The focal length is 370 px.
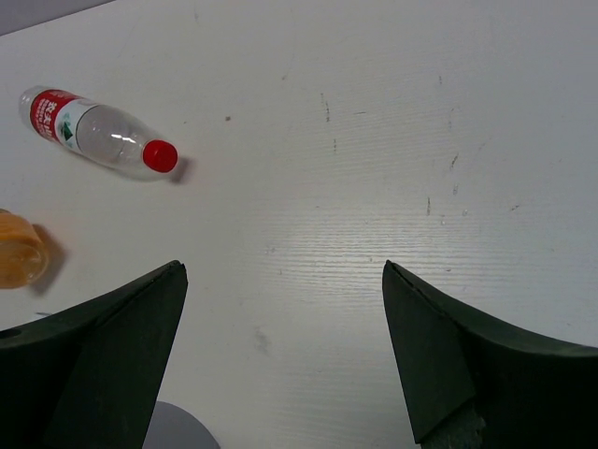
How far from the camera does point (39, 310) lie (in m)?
0.424

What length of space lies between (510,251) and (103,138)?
0.395m

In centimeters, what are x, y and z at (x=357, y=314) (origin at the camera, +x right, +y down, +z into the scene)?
(4.8, 7.0, 30.4)

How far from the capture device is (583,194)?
0.271 m

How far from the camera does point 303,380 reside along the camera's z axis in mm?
306

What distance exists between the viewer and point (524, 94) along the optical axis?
302mm

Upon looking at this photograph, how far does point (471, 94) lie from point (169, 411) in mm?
396

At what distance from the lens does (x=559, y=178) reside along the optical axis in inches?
10.97

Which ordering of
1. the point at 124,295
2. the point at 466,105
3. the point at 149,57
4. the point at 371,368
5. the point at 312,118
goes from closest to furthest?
the point at 124,295 < the point at 371,368 < the point at 466,105 < the point at 312,118 < the point at 149,57

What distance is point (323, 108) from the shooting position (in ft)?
1.185

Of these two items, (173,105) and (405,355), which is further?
(173,105)

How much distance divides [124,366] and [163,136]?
0.376 metres

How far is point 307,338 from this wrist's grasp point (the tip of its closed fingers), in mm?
181

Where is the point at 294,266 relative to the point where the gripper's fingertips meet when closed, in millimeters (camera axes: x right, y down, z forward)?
(2, 16, 183)

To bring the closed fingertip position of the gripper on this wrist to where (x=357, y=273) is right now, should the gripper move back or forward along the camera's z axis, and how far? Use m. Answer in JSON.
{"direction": "forward", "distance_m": 0.163}

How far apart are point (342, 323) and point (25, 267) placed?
0.350 metres

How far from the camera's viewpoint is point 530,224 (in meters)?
0.278

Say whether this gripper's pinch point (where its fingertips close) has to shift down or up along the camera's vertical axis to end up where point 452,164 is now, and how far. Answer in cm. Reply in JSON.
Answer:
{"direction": "up", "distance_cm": 7.2}

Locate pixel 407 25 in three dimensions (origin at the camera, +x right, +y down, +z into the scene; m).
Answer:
(0.105, -0.198, 0.352)

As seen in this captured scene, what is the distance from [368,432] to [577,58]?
1.127 ft

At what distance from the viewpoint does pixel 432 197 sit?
0.306 m

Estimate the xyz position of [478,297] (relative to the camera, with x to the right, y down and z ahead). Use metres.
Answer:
(0.137, 0.052, 0.277)

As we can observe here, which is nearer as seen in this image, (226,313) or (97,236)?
(226,313)

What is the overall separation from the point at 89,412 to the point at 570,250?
30.8cm

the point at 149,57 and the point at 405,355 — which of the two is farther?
the point at 149,57

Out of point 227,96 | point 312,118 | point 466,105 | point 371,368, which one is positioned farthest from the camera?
point 227,96

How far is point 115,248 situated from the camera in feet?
1.335
